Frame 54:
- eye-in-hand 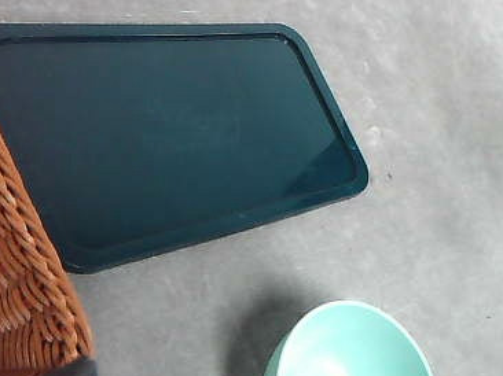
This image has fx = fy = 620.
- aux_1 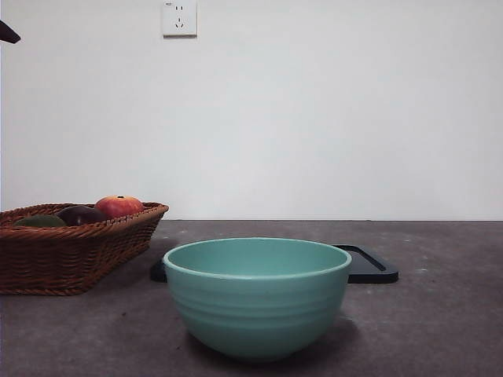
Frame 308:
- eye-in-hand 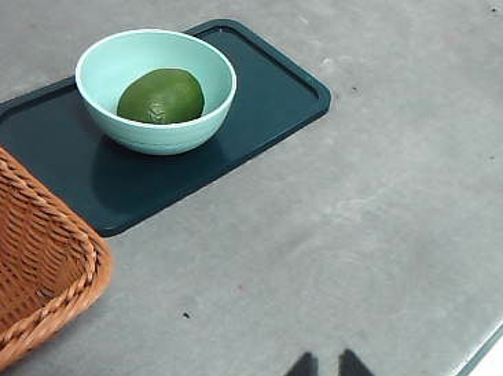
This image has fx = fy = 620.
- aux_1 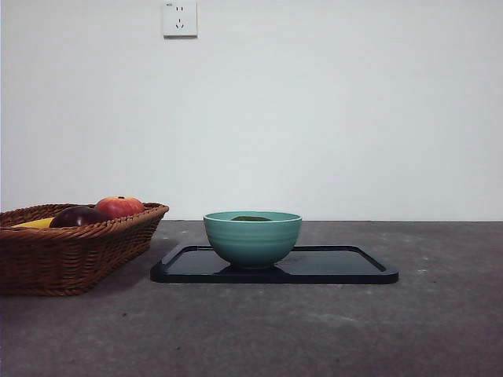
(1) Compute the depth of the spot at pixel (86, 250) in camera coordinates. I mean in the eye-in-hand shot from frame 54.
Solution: 0.369 m
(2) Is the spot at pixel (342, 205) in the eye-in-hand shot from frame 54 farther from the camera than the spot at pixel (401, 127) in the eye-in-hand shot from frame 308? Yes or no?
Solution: No
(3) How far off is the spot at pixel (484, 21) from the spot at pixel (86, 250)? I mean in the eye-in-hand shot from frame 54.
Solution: 0.588 m
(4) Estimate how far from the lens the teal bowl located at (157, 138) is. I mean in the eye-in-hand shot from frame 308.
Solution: 0.486 m
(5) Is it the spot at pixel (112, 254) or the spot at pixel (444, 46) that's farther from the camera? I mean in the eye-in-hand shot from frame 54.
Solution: The spot at pixel (444, 46)
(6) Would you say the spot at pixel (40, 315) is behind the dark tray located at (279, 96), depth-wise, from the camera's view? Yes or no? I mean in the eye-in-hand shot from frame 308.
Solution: No
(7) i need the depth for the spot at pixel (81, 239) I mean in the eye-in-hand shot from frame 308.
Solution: 0.385 m
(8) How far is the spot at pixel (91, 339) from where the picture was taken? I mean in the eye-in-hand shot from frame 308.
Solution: 0.412 m
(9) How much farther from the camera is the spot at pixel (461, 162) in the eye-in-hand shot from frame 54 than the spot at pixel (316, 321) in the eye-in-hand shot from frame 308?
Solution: 0.168 m
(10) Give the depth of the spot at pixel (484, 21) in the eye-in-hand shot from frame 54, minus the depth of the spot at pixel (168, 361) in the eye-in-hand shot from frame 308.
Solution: 0.346 m
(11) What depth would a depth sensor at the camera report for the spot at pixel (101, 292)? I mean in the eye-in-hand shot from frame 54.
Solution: 0.366 m
